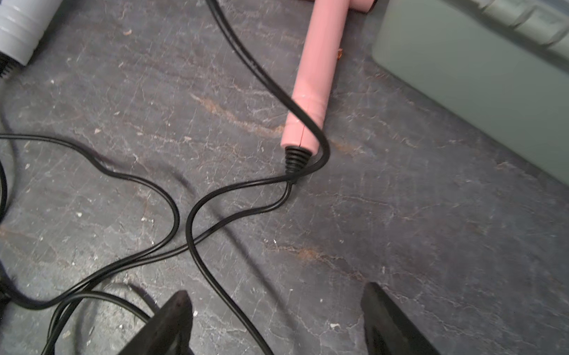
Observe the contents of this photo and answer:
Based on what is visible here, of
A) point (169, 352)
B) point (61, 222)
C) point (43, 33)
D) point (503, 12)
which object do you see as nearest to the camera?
point (169, 352)

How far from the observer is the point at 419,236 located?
0.708 feet

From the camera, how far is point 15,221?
19.6 centimetres

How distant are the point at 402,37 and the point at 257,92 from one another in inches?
5.41

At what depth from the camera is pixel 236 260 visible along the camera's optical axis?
201mm

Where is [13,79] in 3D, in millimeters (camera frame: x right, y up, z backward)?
(-282, 95, -228)

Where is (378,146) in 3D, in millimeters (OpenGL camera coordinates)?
(91, 28, -235)

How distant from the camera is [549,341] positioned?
0.202 meters

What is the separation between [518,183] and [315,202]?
19.3 centimetres

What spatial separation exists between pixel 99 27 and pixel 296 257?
0.313 meters

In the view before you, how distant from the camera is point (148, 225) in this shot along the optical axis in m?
0.203

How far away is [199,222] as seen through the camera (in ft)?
0.678

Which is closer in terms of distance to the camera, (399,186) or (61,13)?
(399,186)

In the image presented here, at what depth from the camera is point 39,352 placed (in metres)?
0.175

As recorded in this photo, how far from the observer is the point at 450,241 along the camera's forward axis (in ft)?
0.711

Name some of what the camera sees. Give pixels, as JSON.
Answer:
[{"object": "hanging cord", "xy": [250, 62]}]

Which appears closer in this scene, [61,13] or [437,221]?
[437,221]

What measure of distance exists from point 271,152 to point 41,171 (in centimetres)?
21.6
